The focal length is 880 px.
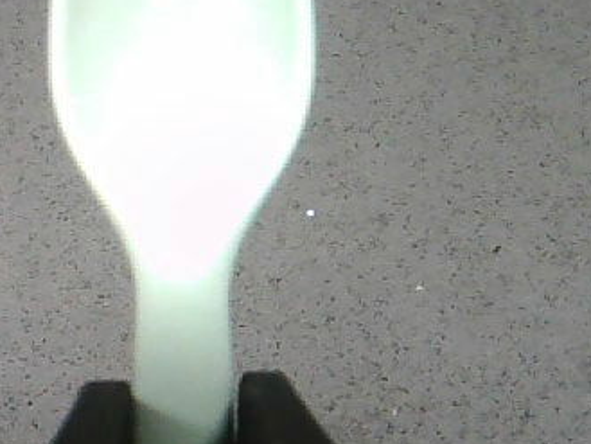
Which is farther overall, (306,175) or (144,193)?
(306,175)

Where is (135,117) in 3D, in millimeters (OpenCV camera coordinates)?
(-22, -14, 121)

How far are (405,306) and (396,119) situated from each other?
12.1 centimetres

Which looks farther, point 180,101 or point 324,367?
point 324,367

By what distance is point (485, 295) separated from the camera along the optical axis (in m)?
0.50

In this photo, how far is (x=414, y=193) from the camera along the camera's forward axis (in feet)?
1.72

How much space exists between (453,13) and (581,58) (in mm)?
84

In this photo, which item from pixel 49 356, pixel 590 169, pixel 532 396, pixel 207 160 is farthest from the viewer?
pixel 590 169

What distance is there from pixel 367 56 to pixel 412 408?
223 millimetres

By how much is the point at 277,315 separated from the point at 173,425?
0.36m

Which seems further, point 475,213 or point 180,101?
point 475,213

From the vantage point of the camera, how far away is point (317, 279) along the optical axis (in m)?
0.48

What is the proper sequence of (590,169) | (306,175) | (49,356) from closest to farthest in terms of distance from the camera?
(49,356) < (306,175) < (590,169)

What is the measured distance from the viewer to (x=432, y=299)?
0.49m

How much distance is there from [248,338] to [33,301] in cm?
11.3

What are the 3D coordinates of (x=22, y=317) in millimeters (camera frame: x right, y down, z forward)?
(-138, 49, 439)

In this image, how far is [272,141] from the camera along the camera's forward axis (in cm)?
12.2

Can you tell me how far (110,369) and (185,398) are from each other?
34.0cm

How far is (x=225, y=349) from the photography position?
112 mm

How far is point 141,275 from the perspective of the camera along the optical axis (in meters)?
0.11

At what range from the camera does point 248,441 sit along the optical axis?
10.3cm

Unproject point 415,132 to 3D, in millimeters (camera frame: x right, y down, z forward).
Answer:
(71, -53, 544)

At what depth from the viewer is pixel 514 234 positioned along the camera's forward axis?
20.61 inches
